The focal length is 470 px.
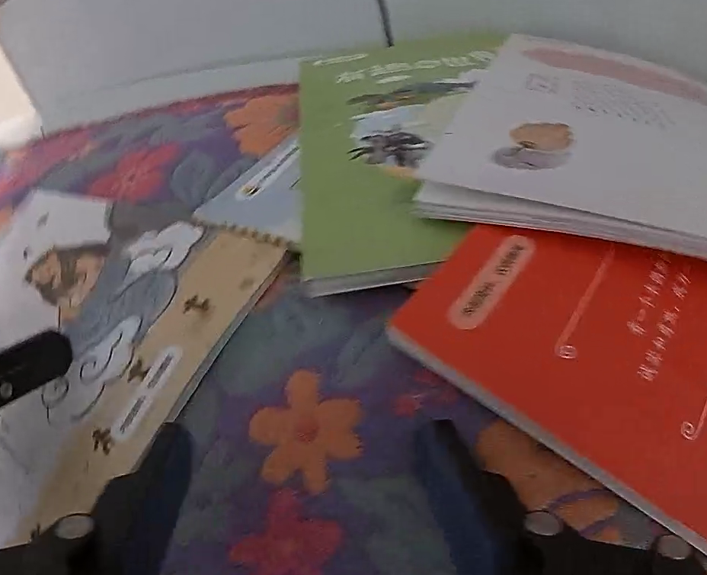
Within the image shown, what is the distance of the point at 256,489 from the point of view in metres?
0.116

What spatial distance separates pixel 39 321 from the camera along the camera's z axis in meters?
0.176

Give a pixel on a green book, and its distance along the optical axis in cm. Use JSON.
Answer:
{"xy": [359, 184], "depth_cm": 17.6}

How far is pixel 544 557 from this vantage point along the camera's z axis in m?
0.064

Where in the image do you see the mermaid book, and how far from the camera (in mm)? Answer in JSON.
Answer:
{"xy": [116, 306], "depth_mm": 171}

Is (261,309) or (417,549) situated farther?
(261,309)

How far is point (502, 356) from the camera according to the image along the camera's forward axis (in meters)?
0.115

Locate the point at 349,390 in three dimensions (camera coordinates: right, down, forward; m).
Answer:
(-0.001, 0.029, 0.132)

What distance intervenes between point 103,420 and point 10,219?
0.210 m

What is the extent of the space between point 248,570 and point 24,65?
2.073 ft

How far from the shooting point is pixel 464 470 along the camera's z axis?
91 millimetres

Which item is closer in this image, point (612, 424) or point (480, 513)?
point (480, 513)

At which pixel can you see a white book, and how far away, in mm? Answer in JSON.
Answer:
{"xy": [625, 152], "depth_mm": 143}

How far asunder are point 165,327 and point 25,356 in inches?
2.05

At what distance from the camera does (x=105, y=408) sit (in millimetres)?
138

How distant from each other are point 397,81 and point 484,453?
0.202 m

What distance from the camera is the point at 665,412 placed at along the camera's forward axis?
9.6cm

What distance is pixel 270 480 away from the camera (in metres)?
0.118

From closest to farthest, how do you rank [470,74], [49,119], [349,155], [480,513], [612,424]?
[480,513]
[612,424]
[349,155]
[470,74]
[49,119]

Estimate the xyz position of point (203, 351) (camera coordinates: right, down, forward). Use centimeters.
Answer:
(-4.9, 2.1, 14.7)
